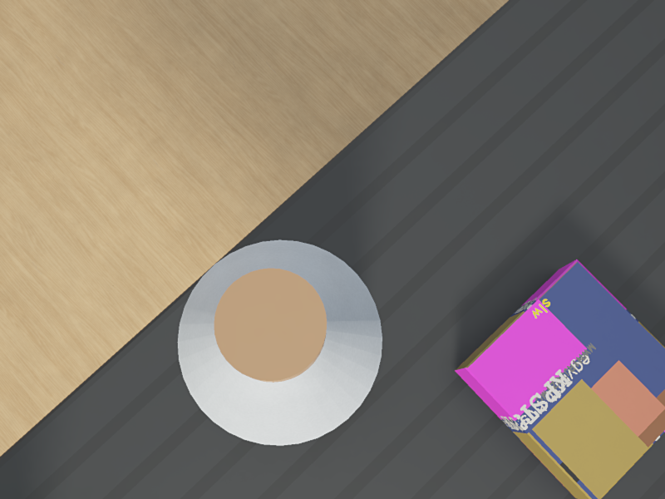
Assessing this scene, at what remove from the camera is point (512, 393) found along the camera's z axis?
13.34 inches

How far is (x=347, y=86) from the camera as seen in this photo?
138.6 cm

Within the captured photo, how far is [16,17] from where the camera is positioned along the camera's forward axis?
1.402m

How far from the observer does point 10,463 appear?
0.356m

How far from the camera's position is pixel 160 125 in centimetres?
136.5

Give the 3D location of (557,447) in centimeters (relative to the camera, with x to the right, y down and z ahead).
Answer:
(9.9, 8.7, 33.4)

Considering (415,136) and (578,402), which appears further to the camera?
(415,136)

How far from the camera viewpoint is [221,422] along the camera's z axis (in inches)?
9.58

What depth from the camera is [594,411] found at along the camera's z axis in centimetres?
33.8

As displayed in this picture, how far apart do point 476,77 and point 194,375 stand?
9.34 inches

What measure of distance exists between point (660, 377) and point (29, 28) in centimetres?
135.5

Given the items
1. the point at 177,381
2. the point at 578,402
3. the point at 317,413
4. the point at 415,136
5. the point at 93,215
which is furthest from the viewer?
the point at 93,215

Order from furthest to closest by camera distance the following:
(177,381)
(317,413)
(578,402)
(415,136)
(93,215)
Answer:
(93,215) → (415,136) → (177,381) → (578,402) → (317,413)

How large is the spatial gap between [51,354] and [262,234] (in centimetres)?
101.9

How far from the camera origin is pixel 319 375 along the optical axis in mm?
224

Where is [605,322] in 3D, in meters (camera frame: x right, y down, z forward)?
(0.125, 0.033, 0.346)

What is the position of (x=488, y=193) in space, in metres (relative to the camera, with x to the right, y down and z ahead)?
(0.080, -0.029, 0.386)

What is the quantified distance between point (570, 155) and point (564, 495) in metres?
0.169

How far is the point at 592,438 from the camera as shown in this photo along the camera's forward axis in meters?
0.335

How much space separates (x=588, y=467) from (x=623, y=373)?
0.148 ft

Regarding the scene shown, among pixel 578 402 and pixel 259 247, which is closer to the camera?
pixel 259 247

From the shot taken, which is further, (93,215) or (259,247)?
(93,215)

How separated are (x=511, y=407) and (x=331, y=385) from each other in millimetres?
137
